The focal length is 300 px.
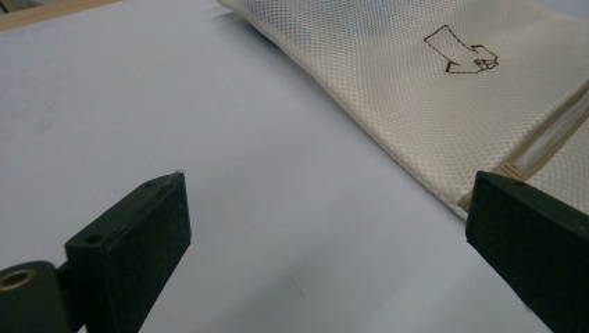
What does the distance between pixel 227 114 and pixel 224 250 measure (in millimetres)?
106

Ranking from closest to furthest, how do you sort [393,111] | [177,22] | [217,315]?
[217,315], [393,111], [177,22]

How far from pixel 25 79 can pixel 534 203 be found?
0.349 m

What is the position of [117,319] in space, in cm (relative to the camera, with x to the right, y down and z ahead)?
(-3.6, 3.1, 6.1)

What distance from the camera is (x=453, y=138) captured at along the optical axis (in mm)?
201

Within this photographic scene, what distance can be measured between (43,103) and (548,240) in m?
0.310

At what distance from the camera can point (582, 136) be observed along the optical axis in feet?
0.636

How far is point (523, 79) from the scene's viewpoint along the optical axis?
239mm

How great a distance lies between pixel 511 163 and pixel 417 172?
0.058 metres

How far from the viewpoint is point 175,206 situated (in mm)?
84

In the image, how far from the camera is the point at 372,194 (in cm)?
17.9

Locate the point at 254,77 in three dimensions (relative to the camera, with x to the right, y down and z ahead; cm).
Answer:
(-3.3, -7.5, 25.2)

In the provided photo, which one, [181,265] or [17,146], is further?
[17,146]

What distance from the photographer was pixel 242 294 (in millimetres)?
144

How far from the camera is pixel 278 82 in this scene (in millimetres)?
246

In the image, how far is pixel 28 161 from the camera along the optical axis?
19.7 centimetres

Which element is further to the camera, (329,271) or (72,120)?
(72,120)
